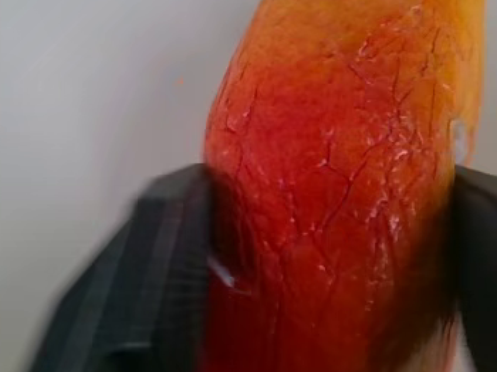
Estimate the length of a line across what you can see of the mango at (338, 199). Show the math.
Real span ≈ 3.4 cm
Endpoints: (215, 190), (446, 208)
Span in pixels = sqrt((446 - 215)^2 + (208 - 190)^2) = 232 px
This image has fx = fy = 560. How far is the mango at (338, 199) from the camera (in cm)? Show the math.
Depth = focal length * real span / span in pixels = 560 * 3.4 / 232 = 8.2 cm
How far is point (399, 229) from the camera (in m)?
0.078
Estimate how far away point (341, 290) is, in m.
0.076
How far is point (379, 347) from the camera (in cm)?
7.6
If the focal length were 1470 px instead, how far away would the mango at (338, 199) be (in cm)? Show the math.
Depth = focal length * real span / span in pixels = 1470 * 3.4 / 232 = 21.5 cm
